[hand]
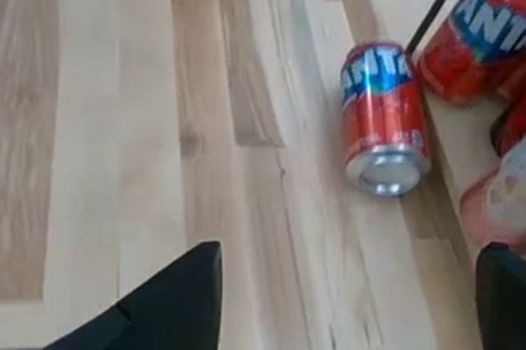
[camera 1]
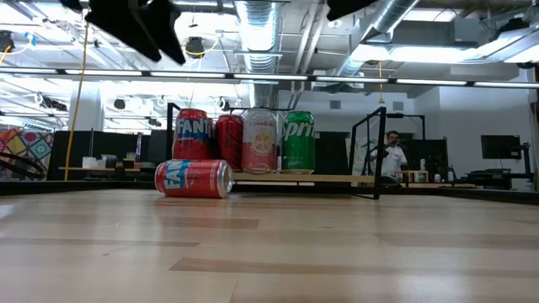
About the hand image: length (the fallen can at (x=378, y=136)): 5.0 in
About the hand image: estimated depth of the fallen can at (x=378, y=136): 15.2 in
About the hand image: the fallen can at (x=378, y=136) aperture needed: 2.6 in
